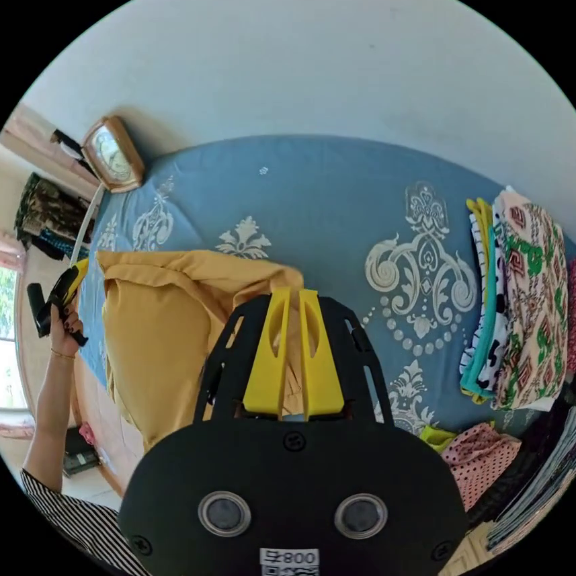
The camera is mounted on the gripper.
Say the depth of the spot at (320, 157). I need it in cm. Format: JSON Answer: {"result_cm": 44.0}
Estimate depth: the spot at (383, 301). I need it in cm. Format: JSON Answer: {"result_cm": 34.9}
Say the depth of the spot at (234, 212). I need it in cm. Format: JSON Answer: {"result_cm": 47.7}
